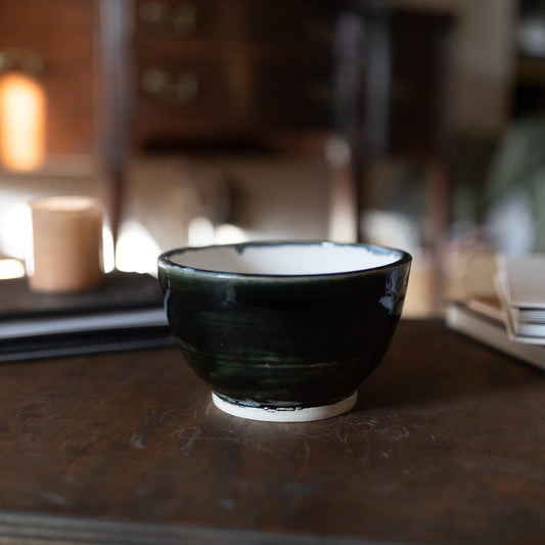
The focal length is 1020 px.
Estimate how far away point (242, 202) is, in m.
2.278
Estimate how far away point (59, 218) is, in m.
0.790
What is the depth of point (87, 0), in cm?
157.4
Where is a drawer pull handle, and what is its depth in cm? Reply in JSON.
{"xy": [171, 86], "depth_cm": 164.3}
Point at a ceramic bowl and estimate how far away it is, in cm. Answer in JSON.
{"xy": [283, 321], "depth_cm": 54.0}
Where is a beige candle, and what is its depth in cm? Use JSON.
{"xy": [66, 243], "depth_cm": 78.9}
